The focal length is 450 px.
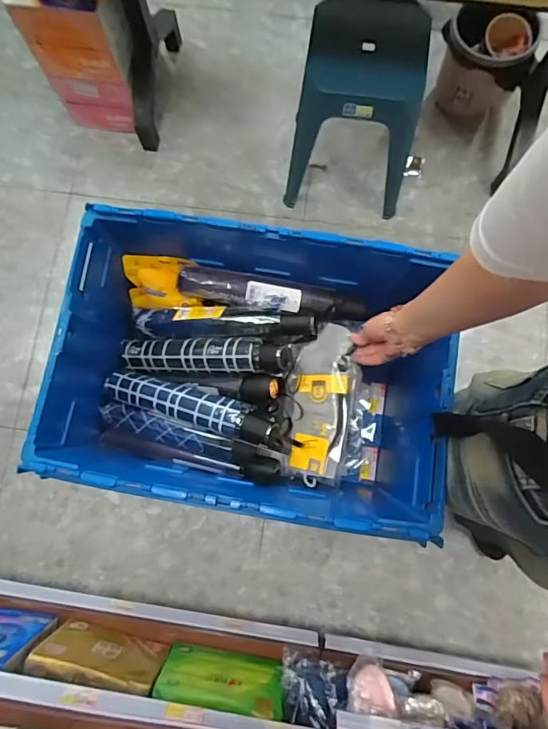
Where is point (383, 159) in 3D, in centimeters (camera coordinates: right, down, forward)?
(37.7, -70.3, 154.8)

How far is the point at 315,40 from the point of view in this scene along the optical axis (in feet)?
3.438

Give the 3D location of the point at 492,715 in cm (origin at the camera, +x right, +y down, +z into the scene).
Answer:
(50.9, 82.0, 105.1)

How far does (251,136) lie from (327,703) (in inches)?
63.54

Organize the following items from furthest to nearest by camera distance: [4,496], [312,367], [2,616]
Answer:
1. [4,496]
2. [2,616]
3. [312,367]

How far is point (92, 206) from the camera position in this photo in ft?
2.229

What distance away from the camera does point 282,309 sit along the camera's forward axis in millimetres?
783

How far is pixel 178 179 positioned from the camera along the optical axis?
4.883ft

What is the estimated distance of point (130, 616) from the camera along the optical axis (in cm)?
112.3

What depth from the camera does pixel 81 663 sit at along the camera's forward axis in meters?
0.943

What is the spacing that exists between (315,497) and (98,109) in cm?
133.1

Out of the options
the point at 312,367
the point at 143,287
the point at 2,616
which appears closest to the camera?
the point at 312,367

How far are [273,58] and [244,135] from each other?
27.7 centimetres

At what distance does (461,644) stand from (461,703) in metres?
0.249

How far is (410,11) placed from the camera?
1.083 m

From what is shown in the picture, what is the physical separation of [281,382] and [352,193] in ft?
3.252

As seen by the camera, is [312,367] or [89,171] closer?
[312,367]

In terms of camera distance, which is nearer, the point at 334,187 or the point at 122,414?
the point at 122,414

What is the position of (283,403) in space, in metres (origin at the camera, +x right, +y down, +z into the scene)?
(0.016, 0.065, 0.741)

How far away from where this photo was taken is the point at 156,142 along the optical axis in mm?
1462

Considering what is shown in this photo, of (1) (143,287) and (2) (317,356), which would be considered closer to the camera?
(2) (317,356)

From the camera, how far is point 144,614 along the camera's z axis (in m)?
1.132

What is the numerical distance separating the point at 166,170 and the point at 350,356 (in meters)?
1.112
